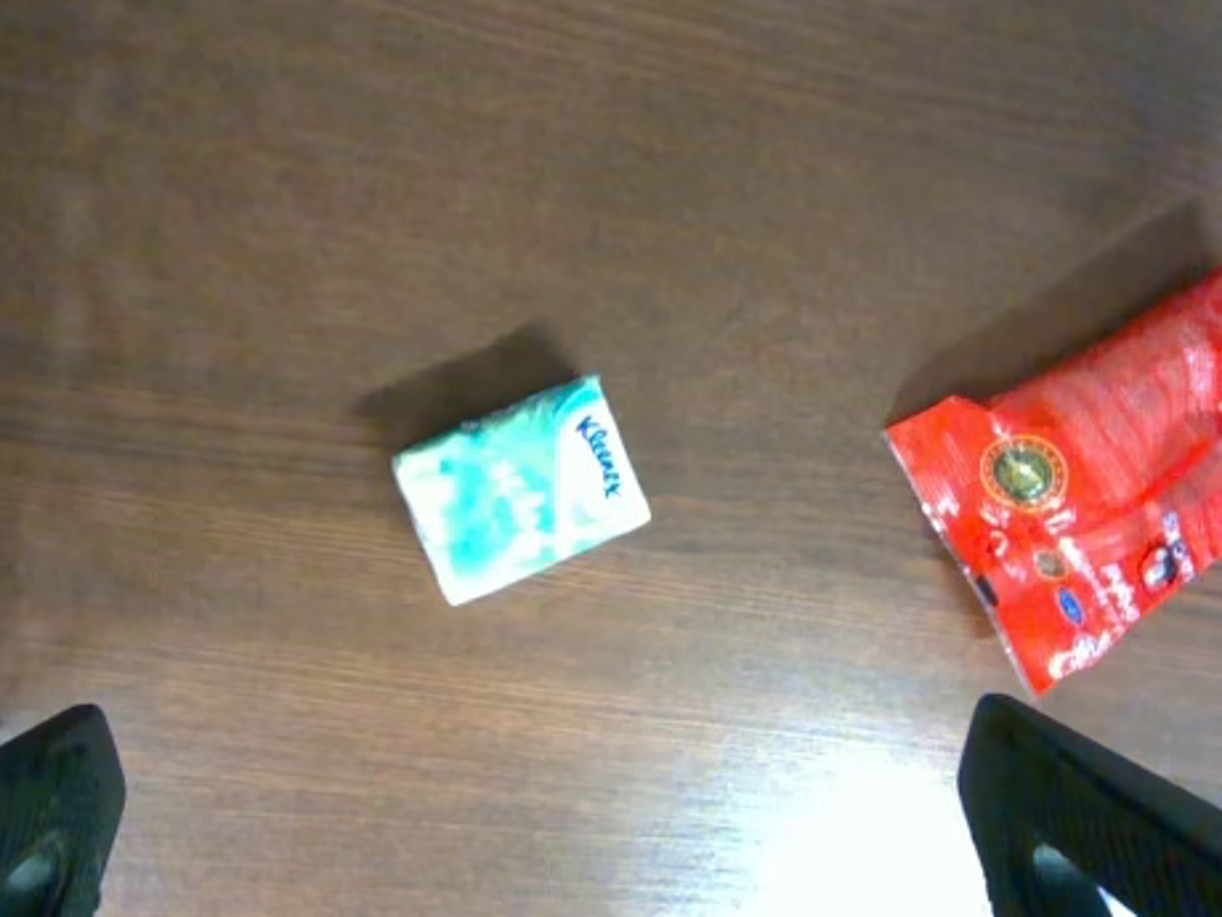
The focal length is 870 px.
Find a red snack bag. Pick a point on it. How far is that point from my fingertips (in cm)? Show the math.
Where the fingertips would meet: at (538, 751), depth: about 9.5 cm
Red snack bag: at (1095, 482), depth: about 31.1 cm
Forward = object depth - fingertip depth = 31.1 - 9.5 = 21.6 cm
Right of the fingertips: about 20.0 cm
Down from the fingertips: about -2.0 cm
Total distance = sqrt(forward^2 + right^2 + down^2) = sqrt(21.6^2 + 20.0^2 + (-2.0)^2) = 29.5 cm
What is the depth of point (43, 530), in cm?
29.1
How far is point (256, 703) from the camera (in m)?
0.30
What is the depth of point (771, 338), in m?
0.32
